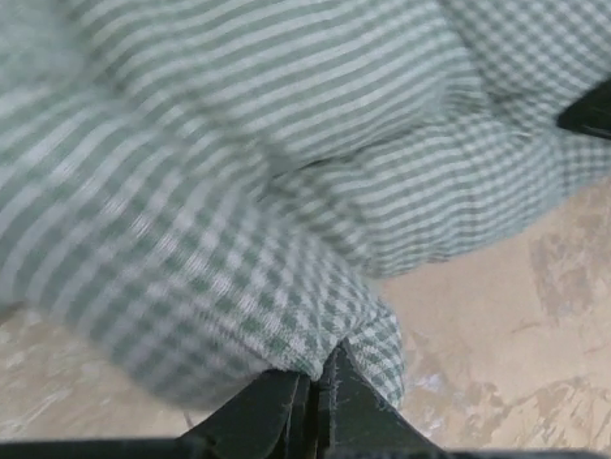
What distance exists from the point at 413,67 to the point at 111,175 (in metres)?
0.12

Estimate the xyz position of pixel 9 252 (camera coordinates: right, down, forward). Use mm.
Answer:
(-68, 5, 122)

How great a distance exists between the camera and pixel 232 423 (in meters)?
0.08

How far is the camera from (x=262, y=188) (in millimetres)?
184

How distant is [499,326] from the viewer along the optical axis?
1.340 feet

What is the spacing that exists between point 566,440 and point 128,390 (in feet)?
1.21

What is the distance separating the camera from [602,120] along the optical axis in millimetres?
221

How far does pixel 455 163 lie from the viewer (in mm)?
208

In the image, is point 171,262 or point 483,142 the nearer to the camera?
point 171,262

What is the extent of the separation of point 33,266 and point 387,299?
0.27 metres

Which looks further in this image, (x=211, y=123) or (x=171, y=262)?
(x=211, y=123)

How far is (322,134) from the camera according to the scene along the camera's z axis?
0.617ft

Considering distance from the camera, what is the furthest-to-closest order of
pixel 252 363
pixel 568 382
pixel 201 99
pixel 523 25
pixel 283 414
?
pixel 568 382, pixel 523 25, pixel 201 99, pixel 252 363, pixel 283 414

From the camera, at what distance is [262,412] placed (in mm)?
85

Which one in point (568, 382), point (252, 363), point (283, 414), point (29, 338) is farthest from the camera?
point (568, 382)

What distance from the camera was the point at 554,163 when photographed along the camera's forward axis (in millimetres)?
232

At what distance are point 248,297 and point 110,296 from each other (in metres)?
0.03

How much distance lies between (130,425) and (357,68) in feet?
0.75

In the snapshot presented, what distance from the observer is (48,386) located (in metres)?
0.27

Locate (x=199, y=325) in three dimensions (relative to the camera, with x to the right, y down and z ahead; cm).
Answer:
(-2.3, 2.1, 11.4)

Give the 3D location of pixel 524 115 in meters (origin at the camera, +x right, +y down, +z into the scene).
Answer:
(0.097, -0.051, 0.221)

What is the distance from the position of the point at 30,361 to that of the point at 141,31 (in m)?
0.19

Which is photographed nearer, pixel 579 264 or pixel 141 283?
pixel 141 283
